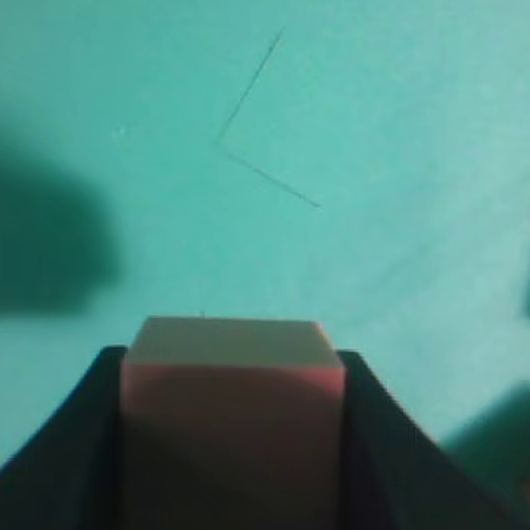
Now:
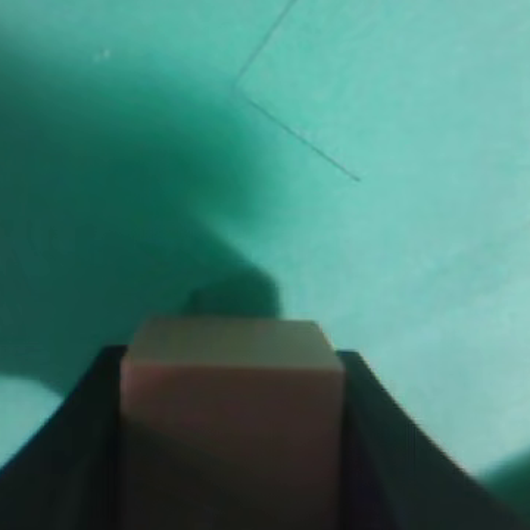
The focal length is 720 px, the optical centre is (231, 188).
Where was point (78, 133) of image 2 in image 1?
[103, 191]
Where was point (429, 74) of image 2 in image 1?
[360, 121]
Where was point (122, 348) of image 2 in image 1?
on the gripper
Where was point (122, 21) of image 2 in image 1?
[130, 105]
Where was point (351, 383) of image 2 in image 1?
on the gripper
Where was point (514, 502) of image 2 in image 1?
[479, 459]
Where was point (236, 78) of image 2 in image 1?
[218, 138]
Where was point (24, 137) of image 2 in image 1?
[62, 199]
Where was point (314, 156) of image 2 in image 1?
[282, 191]
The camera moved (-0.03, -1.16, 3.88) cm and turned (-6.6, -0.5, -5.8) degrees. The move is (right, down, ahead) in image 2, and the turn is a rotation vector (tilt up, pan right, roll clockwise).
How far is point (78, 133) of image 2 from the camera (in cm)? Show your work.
In image 1: (103, 191)
Lens distortion: small
With the camera's turn undone = (103, 191) rotated by (6.6, 0.5, 5.8) degrees = (113, 95)
Disparity in y = 95 - 133 = -38 px
Pixels from centre = 95 - 188 = -93 px
Depth = (focal length * move down - pixels from centre * move ahead) / disparity = (720 * (-1.16) - (-93) * 3.88) / (-38) = (-835.2 - (-360.84)) / (-38) = -474.36 / (-38) = 12.5 cm
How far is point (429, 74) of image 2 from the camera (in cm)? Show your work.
In image 1: (360, 121)
Lens distortion: small
With the camera's turn undone = (360, 121) rotated by (6.6, 0.5, 5.8) degrees = (379, 50)
Disparity in x = 379 - 429 = -50 px
Pixels from centre = 379 - 231 = 148 px
Depth = (focal length * move right - pixels from centre * move ahead) / disparity = (720 * (-0.03) - 148 * 3.88) / (-50) = (-21.6 - 574.24) / (-50) = -595.84 / (-50) = 11.9 cm
